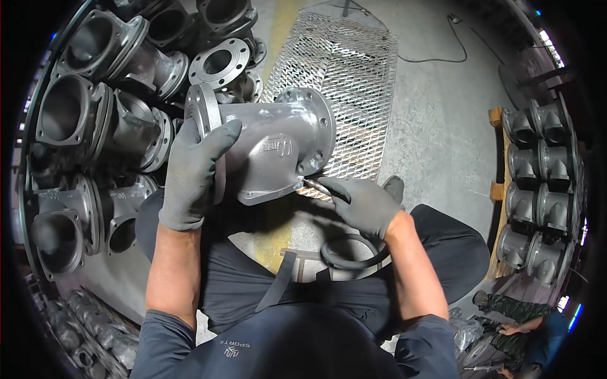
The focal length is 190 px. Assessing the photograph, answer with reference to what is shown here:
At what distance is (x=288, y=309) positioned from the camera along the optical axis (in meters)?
0.300

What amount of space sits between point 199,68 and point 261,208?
55.7cm

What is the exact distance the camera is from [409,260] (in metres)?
0.255

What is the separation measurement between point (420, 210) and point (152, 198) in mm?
709

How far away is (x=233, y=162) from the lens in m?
0.291

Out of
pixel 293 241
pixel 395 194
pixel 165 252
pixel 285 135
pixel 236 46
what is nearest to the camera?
pixel 165 252

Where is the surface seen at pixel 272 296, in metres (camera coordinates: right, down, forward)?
(-0.068, 0.206, 0.350)

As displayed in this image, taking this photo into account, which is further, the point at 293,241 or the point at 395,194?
the point at 293,241

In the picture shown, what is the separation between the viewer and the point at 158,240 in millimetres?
202

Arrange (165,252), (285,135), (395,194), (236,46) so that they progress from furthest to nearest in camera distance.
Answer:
(395,194) → (236,46) → (285,135) → (165,252)

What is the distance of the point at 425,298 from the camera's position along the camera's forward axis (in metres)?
0.230

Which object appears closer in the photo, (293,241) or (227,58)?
(227,58)

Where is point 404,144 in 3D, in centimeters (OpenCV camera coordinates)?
(41.9, -21.7, 72.9)

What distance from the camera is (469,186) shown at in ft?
2.478

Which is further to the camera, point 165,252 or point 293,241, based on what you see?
point 293,241

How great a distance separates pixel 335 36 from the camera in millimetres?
500

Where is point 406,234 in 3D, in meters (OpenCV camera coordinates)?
(0.155, 0.060, 0.265)

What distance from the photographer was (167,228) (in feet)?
0.645

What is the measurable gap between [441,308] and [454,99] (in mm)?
1054

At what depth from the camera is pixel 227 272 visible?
0.327 m

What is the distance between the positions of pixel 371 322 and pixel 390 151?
2.103 feet

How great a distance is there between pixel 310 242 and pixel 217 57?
0.766m

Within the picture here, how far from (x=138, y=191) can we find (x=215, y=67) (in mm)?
481
